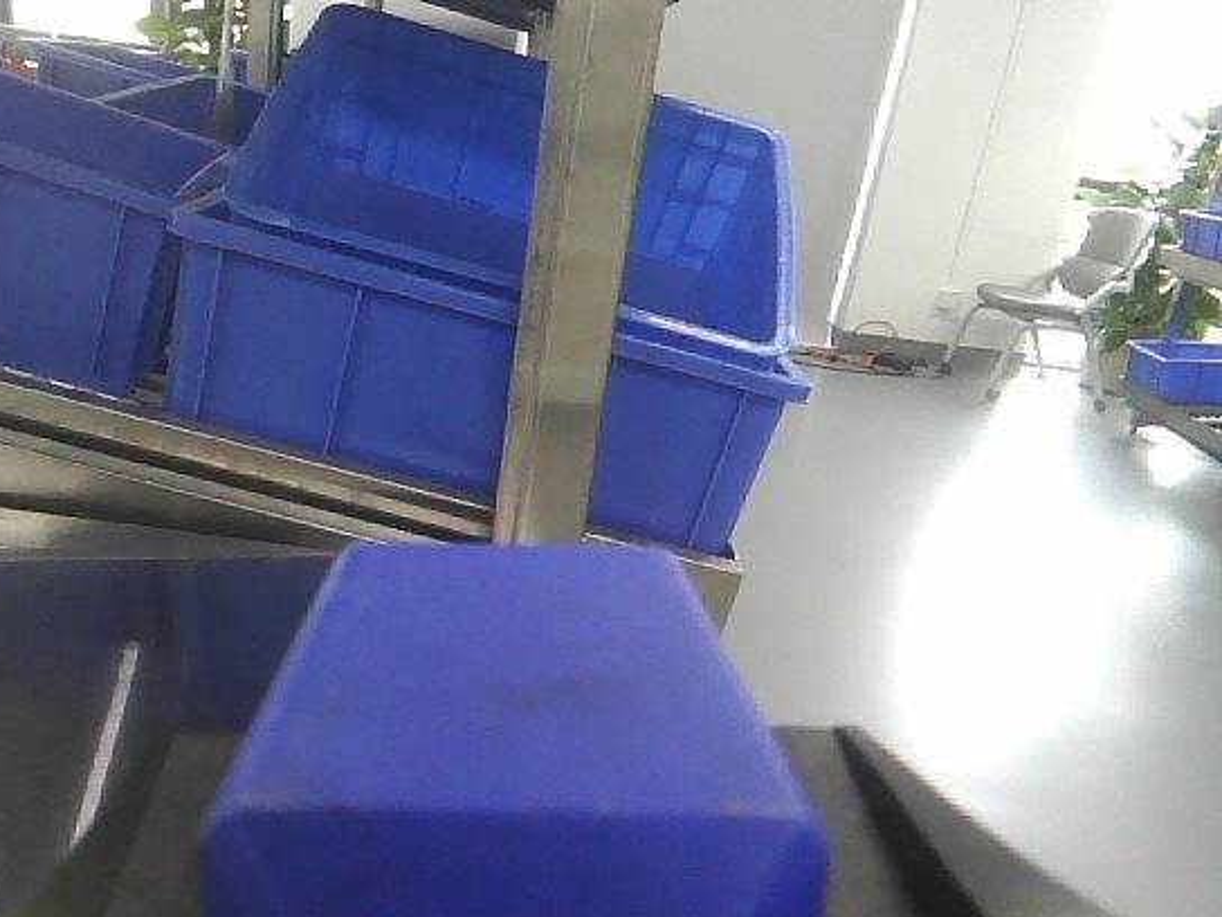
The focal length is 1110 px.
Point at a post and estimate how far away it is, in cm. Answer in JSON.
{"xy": [582, 270], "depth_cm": 72.4}
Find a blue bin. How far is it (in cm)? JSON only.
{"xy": [461, 295], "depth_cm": 79.3}
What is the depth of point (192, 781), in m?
0.096
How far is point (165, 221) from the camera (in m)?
0.844
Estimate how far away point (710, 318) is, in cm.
108.5
